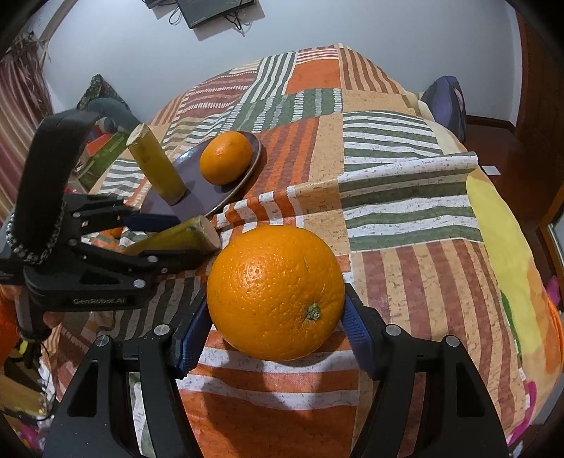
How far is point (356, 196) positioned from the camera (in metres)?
0.166

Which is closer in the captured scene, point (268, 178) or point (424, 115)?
point (268, 178)

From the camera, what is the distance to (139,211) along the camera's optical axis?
17.3 cm

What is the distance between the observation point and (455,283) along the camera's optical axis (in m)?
0.100

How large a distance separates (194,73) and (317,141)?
4.355 ft

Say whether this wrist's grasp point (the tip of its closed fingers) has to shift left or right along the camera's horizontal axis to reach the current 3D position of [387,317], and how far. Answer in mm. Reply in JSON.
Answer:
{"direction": "right", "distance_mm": 64}

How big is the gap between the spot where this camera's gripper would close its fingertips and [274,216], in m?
0.081

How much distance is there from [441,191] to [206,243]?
211 mm

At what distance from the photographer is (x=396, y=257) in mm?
125

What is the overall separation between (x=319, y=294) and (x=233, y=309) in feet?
0.121

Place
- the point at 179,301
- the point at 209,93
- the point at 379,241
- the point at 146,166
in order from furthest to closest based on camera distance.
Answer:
the point at 209,93, the point at 146,166, the point at 179,301, the point at 379,241

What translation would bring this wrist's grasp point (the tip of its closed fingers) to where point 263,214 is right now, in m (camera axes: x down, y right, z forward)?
(-0.053, -0.012, 0.062)

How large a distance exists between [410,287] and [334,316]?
0.057 metres

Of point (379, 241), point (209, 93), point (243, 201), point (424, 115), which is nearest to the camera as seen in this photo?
point (379, 241)

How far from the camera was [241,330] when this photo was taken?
0.084 metres

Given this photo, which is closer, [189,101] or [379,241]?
[379,241]

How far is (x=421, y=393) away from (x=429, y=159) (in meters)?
0.163

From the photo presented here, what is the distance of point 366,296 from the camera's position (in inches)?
4.69

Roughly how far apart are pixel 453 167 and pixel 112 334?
339 millimetres

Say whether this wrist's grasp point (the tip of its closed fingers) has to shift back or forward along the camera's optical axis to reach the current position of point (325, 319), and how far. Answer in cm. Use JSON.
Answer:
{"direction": "back", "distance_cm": 4.0}

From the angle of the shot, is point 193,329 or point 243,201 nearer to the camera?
point 193,329

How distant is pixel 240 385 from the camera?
106 millimetres

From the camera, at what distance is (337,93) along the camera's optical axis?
0.333 metres

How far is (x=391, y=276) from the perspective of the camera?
119 mm

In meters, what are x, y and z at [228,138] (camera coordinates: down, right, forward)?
(-0.101, -0.050, 0.213)

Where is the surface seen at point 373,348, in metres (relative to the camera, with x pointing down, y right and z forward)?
(0.042, 0.035, 0.065)

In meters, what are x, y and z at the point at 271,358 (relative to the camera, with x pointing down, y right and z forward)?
(0.056, -0.002, 0.086)
